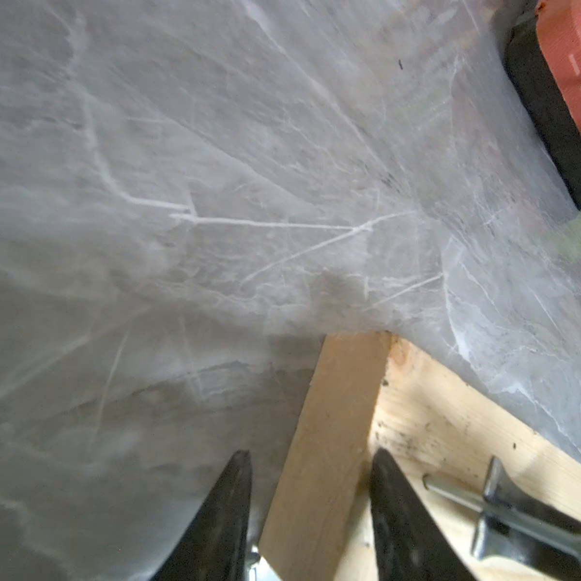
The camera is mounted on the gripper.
[INFO] the thin silver nail near (x=448, y=491) sideways correction: Right: 5 cm.
[INFO] the thin silver nail near (x=448, y=491) z distance from camera: 11 cm.
[INFO] Vertical end effector aim correction toward the thin silver nail near (x=448, y=491) (wrist cam): Down.
